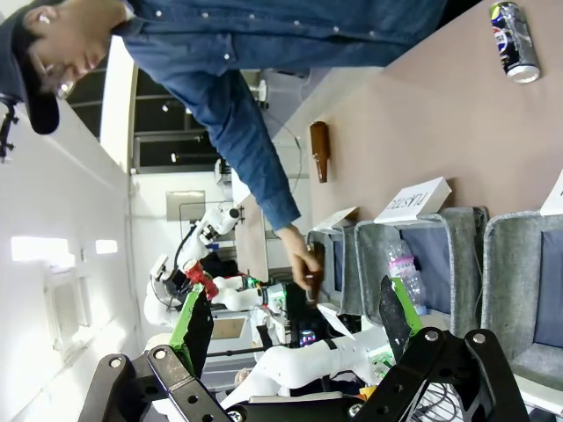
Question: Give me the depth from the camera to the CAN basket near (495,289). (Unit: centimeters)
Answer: Maybe 30.6 centimeters.

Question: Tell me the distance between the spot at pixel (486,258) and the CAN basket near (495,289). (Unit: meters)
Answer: ~0.044 meters

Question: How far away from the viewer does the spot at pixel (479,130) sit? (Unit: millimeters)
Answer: 408 millimeters, roughly.

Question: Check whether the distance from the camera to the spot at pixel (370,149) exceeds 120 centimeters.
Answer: no

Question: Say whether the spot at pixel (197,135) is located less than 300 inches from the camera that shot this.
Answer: yes

